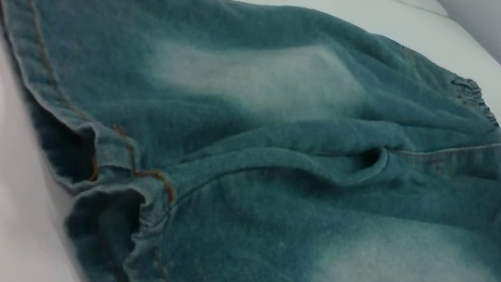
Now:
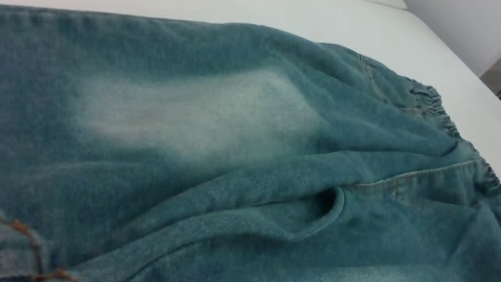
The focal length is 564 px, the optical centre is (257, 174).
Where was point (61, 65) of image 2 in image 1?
[138, 27]
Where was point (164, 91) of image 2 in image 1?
[225, 57]
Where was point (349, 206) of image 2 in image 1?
[391, 165]
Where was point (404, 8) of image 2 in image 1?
[446, 16]
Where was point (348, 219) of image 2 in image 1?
[390, 177]
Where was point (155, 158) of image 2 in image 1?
[219, 103]
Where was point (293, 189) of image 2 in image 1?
[340, 144]
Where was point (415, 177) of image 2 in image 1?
[454, 154]
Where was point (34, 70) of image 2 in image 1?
[116, 29]
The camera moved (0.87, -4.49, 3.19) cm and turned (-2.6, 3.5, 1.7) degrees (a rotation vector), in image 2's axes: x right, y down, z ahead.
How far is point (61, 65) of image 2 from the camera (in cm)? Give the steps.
In image 1: (138, 27)
Lens distortion: small
Without the rotation = (138, 27) rotated by (2.6, -3.5, -1.7) degrees = (95, 1)
Parallax in y = 1 - 65 = -64 px
Pixels from centre = 1 - 174 = -173 px
Depth = (focal length * move down - pixels from centre * move ahead) / parallax = (564 * (-4.49) - (-173) * 3.19) / (-64) = (-2532.36 - (-551.87)) / (-64) = -1980.49 / (-64) = 30.9 cm
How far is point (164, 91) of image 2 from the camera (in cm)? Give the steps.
In image 1: (225, 57)
Lens distortion: small
Without the rotation = (225, 57) rotated by (2.6, -3.5, -1.7) degrees = (186, 31)
Parallax in y = 31 - 91 = -60 px
Pixels from centre = 31 - 174 = -143 px
Depth = (focal length * move down - pixels from centre * move ahead) / parallax = (564 * (-4.49) - (-143) * 3.19) / (-60) = (-2532.36 - (-456.17)) / (-60) = -2076.19 / (-60) = 34.6 cm
